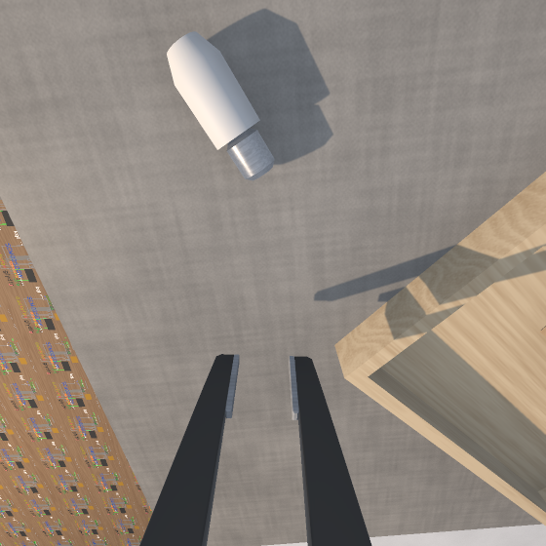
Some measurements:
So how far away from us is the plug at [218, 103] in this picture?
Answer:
9 centimeters
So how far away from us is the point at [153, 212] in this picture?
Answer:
12 centimeters
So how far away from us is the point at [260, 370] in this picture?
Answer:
16 centimeters
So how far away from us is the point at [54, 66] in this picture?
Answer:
10 centimeters
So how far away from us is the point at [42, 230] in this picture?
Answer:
12 centimeters
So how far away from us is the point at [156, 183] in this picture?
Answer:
12 centimeters
